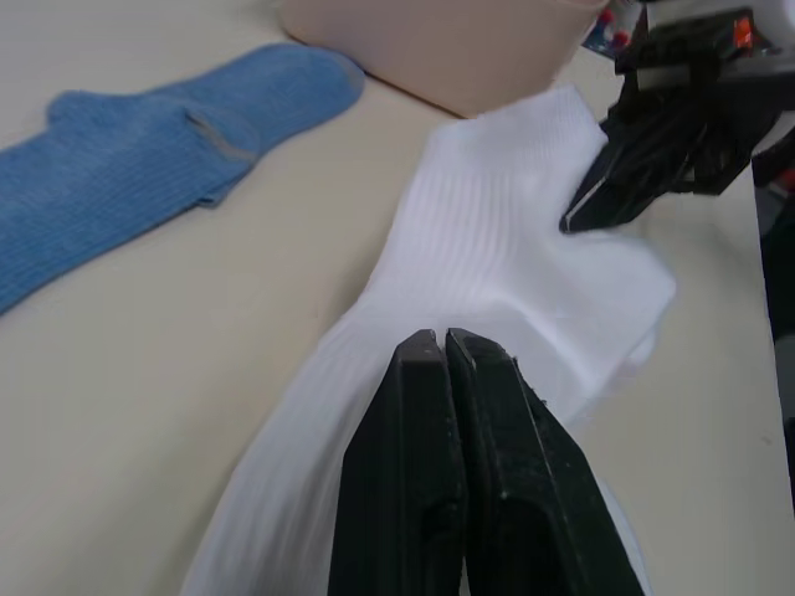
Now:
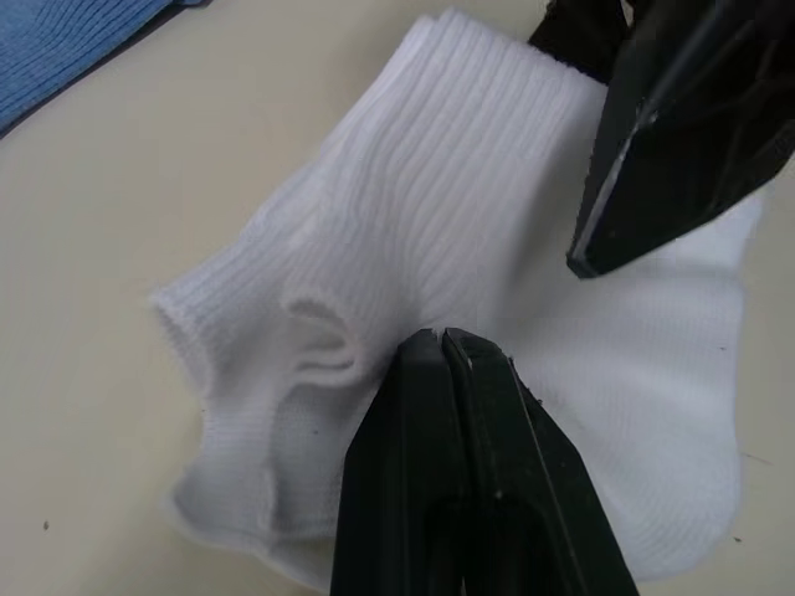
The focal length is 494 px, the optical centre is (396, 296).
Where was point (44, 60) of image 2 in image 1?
[76, 235]
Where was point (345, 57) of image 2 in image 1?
[324, 282]
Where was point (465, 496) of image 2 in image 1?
on the gripper
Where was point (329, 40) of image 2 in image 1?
[312, 263]
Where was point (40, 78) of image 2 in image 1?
[70, 252]
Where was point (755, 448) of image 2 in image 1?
out of view
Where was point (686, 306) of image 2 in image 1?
hidden
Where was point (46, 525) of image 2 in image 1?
out of view
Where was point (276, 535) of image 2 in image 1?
out of view
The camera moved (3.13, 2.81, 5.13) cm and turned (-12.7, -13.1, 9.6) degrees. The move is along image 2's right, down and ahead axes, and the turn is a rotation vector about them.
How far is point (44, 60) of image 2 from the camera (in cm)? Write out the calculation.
Match in image 1: (76, 235)
Lens distortion: small
Without the rotation = (76, 235) rotated by (12.7, 13.1, -9.6) degrees = (195, 175)
Parallax in x = 195 - 44 = 151 px
Pixels from centre = 195 - 396 = -201 px
Depth = (focal length * move right - pixels from centre * move ahead) / parallax = (494 * 3.13 - (-201) * 5.13) / 151 = (1546.22 - (-1031.13)) / 151 = 2577.35 / 151 = 17.1 cm
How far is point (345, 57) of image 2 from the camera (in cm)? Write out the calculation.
Match in image 1: (324, 282)
Lens distortion: small
Without the rotation = (324, 282) rotated by (12.7, 13.1, -9.6) degrees = (426, 174)
Parallax in y = 174 - 57 = 117 px
Pixels from centre = 174 - 296 = -122 px
Depth = (focal length * move down - pixels from centre * move ahead) / parallax = (494 * 2.81 - (-122) * 5.13) / 117 = (1388.14 - (-625.86)) / 117 = 2014 / 117 = 17.2 cm
